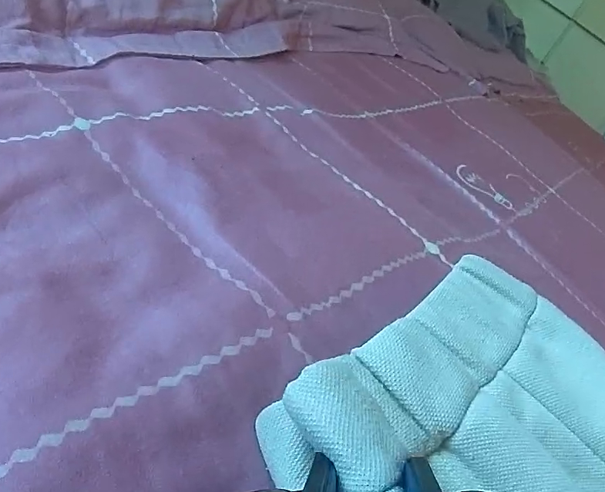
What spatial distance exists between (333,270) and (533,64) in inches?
65.91

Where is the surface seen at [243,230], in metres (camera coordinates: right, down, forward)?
(-0.026, -0.007, 0.258)

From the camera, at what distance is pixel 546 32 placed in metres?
1.720

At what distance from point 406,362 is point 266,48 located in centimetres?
38.6

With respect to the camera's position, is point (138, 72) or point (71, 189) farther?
point (138, 72)

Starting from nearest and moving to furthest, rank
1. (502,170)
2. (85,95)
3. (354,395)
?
(354,395) < (85,95) < (502,170)

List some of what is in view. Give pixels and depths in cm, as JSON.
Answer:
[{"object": "pink bedspread", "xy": [63, 261], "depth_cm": 19.4}, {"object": "grey garment", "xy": [479, 7], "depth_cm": 109.6}, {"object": "white textured pants", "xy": [526, 416], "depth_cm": 17.9}]

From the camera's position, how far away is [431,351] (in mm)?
179

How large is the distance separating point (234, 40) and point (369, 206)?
8.61 inches

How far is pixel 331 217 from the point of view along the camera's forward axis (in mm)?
306

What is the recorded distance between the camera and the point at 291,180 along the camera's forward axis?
318 mm

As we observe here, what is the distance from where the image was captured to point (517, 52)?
1.219 metres

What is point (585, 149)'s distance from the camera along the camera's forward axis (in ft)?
3.212

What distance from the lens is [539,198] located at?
52.3cm

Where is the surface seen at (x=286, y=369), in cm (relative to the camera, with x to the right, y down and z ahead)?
(-0.6, 4.3, 19.9)

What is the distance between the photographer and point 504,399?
18.0 cm

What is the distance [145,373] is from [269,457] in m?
0.047

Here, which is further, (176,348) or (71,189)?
(71,189)
